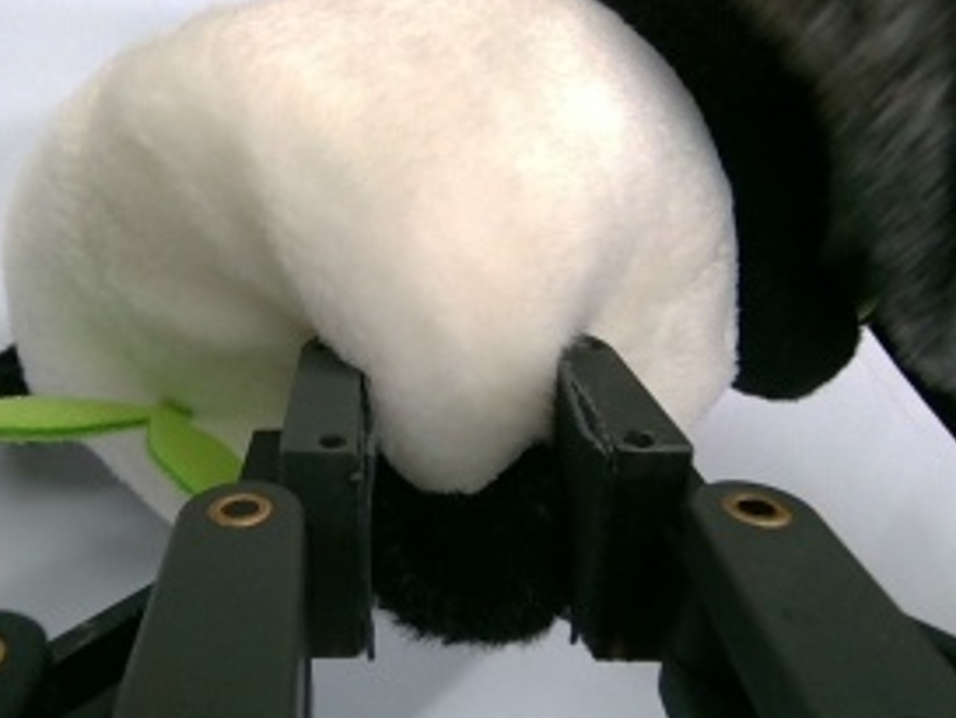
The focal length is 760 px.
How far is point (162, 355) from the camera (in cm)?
11.4
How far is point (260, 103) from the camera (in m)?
0.09
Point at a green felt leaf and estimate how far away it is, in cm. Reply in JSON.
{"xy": [26, 425], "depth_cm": 10.7}
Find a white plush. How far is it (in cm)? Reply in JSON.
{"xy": [386, 166], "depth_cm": 10.3}
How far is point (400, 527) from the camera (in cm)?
11.9
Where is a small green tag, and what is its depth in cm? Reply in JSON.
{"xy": [197, 460], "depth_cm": 11.8}
